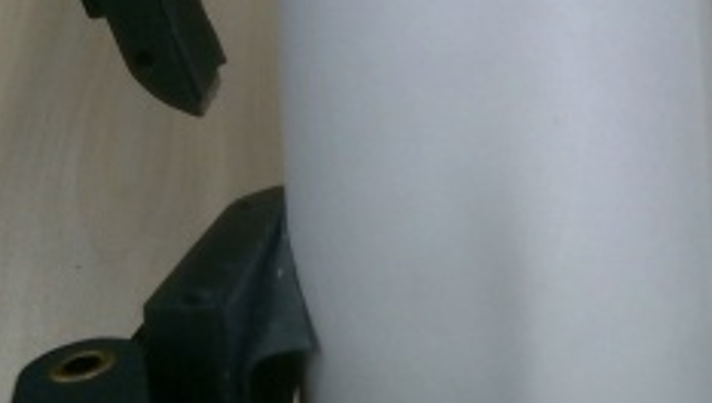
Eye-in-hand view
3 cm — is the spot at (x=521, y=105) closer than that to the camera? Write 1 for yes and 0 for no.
0
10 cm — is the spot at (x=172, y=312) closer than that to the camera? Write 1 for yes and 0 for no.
1
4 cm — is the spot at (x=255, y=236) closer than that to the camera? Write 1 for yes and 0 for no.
0
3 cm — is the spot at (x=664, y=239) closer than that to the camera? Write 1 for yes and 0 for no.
0
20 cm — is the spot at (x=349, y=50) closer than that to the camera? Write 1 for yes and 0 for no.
1
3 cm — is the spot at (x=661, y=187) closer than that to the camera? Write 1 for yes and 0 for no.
0
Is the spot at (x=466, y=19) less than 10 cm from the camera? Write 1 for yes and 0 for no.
1
